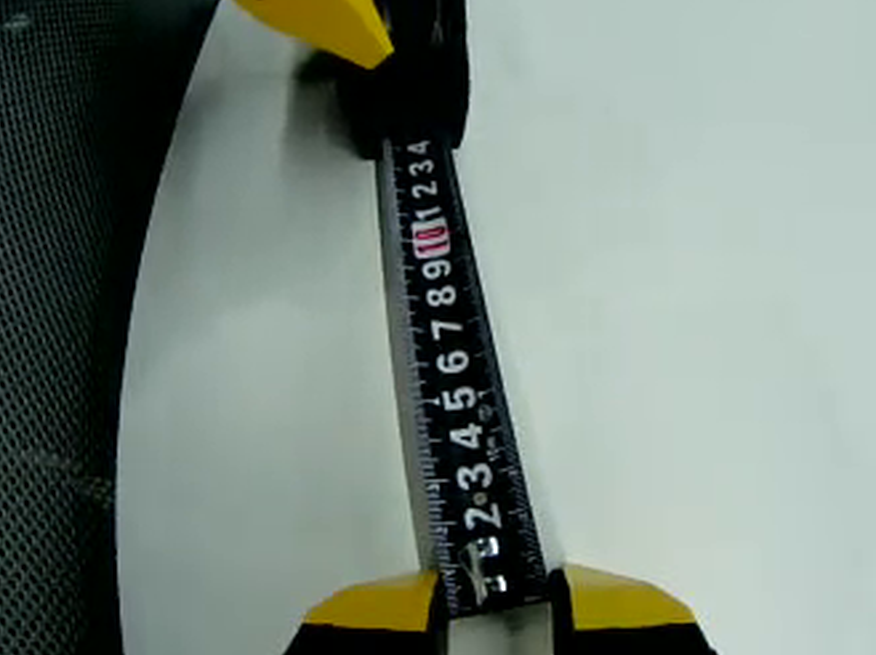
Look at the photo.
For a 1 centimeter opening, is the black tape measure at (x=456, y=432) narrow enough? no
